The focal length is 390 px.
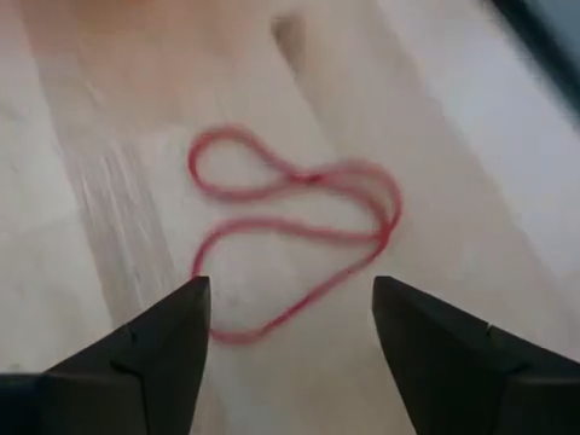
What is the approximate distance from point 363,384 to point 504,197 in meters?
0.082

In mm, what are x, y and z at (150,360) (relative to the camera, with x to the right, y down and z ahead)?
(-22, 23, 61)

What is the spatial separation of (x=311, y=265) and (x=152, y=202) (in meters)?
0.059

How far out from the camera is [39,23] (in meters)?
0.156

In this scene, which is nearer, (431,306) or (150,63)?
(431,306)

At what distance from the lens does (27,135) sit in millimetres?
139

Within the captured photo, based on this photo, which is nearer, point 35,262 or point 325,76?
point 35,262

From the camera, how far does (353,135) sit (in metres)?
0.149

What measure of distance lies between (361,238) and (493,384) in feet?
0.247

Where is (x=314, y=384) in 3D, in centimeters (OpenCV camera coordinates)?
(0.7, 5.1, 12.0)

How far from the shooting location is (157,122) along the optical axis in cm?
14.5

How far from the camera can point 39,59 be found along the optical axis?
0.150 metres

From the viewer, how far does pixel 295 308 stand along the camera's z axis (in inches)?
4.98

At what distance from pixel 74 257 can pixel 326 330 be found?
87mm

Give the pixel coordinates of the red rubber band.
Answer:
[295, 230]

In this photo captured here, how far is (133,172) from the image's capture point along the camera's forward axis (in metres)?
0.137

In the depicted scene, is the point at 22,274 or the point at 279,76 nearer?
the point at 22,274

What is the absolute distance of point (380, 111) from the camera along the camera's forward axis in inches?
6.02
